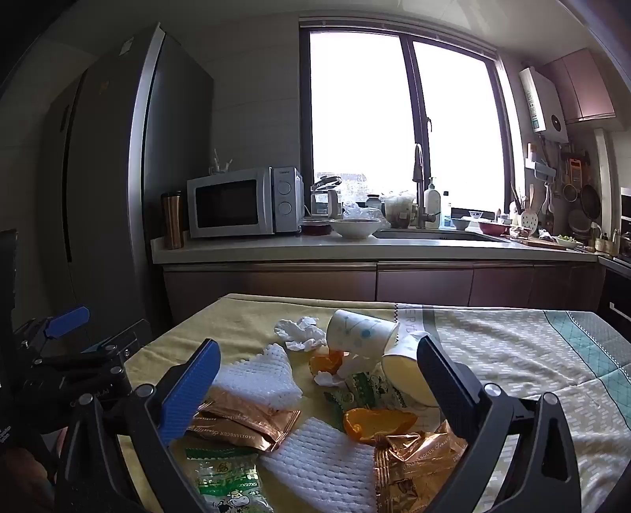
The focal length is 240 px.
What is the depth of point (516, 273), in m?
0.679
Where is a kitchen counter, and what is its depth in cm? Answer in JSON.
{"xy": [355, 246], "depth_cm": 68.6}
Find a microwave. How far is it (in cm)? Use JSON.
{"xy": [244, 201], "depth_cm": 83.6}
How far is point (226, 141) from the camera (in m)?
1.110
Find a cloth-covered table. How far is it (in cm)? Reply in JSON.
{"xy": [512, 355], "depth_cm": 26.1}
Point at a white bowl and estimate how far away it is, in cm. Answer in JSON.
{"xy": [353, 227], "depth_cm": 79.3}
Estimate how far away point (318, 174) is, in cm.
128.2
